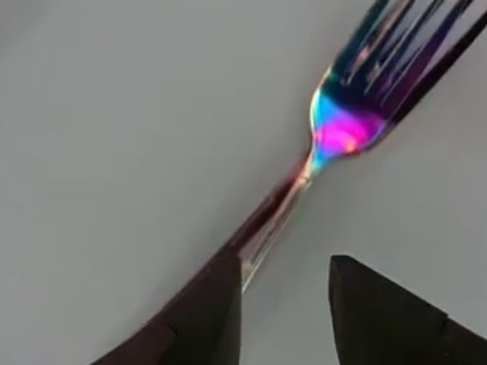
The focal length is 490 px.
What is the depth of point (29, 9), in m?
0.17
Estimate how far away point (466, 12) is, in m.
0.15
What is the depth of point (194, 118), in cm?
16.1
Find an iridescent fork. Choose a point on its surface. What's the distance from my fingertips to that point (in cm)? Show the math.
Where the fingertips would meet: at (283, 275), depth ≈ 11.0 cm
Iridescent fork: at (389, 66), depth ≈ 15.3 cm
Forward = object depth − fingertip depth = 15.3 − 11.0 = 4.3 cm
Right of the fingertips ≈ 3.7 cm
Down from the fingertips ≈ -5.8 cm
Total distance = √(forward² + right² + down²) = √(4.3² + 3.7² + (-5.8)²) = 8.1 cm
